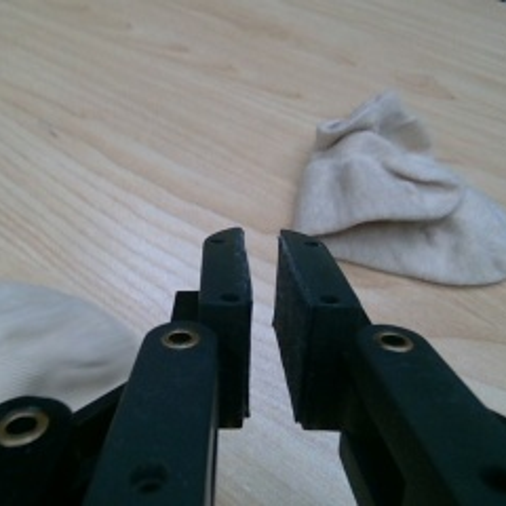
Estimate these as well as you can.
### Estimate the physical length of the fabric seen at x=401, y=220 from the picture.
0.096 m

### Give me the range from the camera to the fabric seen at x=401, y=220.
0.191 m

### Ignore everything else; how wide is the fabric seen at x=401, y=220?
0.064 m

